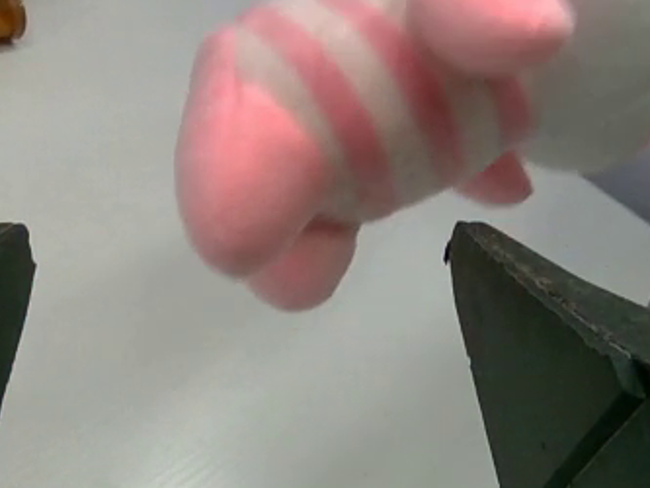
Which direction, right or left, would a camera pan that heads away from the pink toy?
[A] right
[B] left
[B] left
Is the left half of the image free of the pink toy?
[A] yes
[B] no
[A] yes
